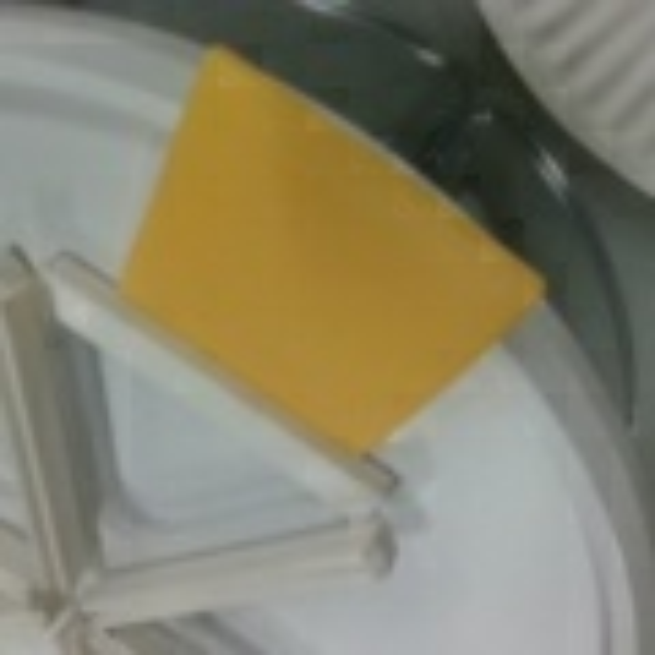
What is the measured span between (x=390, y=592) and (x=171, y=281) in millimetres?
91

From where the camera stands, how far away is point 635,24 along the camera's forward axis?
0.190 metres

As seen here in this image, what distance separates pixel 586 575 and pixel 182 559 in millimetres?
91

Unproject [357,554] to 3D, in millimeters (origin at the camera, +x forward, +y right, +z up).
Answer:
(166, 1, -40)

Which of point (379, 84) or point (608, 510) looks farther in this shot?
point (379, 84)

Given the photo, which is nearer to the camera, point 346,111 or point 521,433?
point 521,433

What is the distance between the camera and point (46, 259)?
17.7 centimetres

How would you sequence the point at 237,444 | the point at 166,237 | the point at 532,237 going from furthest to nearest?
the point at 532,237
the point at 237,444
the point at 166,237

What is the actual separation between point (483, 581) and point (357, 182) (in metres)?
0.100

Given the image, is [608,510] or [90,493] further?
[90,493]

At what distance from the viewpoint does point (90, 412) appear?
193 mm

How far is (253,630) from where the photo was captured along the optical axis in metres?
0.221

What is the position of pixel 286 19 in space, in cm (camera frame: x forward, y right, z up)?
(22.1, -1.8, 8.9)

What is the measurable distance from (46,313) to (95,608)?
0.079 m

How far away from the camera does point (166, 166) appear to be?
14.3cm

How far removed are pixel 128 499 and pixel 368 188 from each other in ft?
0.376

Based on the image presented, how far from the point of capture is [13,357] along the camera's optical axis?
0.546ft

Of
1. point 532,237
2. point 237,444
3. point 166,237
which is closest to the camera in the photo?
point 166,237

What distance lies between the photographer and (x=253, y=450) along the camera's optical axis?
0.174m

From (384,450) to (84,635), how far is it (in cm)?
9.9

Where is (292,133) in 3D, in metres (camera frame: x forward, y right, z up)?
(0.128, -0.010, 0.034)

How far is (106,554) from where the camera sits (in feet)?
0.684

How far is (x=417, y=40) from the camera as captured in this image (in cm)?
21.5
